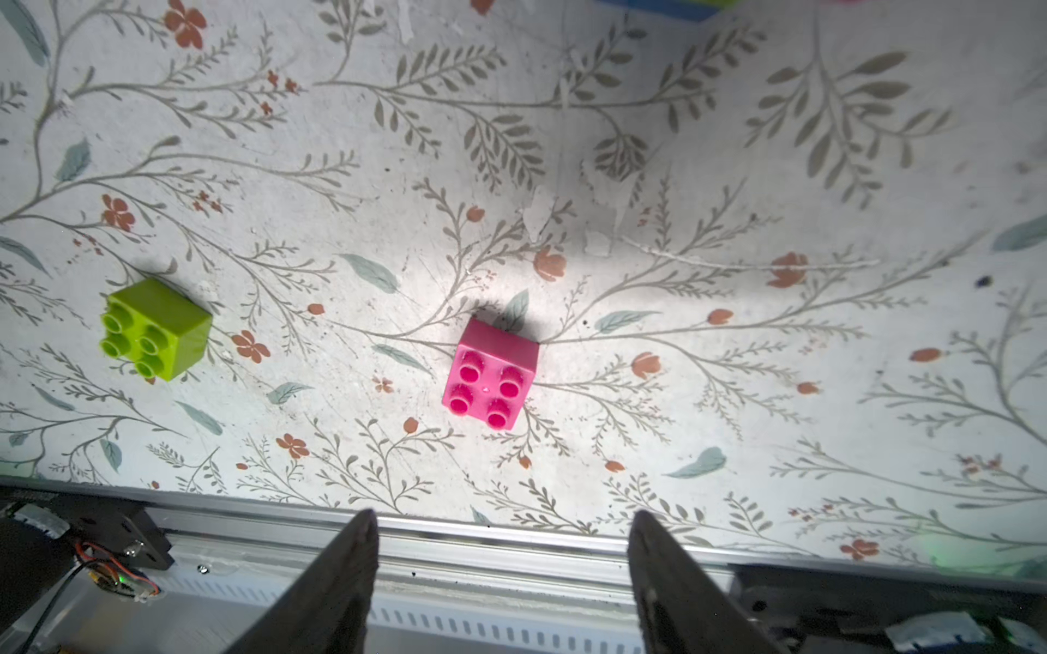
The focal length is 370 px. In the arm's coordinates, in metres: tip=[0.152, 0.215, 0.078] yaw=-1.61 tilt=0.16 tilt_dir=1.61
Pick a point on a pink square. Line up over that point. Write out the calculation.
Pink square: at (496, 357)
Going straight down, the gripper lands at: (534, 391)
Offset right in the image ≈ -0.014 m
Offset up in the image ≈ 0.012 m
Image right, in the arm's axes = (cos(yaw), sin(yaw)) = (cos(-1.61), sin(-1.61)) = (-0.039, -0.999)
Image up, in the arm's axes = (-sin(yaw), cos(yaw)) = (0.999, -0.039)
Move = offset right · image right + offset up · image up = -0.014 · (-0.039, -0.999) + 0.012 · (0.999, -0.039) = (0.013, 0.014) m
New position = tip + move = (0.152, 0.215) + (0.013, 0.014) = (0.165, 0.229) m
Distance to move = √(0.013² + 0.014²) = 0.019 m
Lined up before moving (within 0.02 m)? 0.019 < 0.02, so yes
